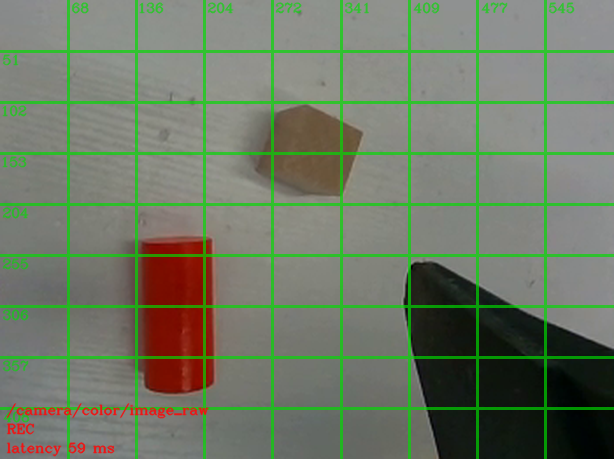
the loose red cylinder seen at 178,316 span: 5.2 cm
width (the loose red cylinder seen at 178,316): 2.4 cm
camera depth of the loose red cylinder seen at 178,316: 22.5 cm
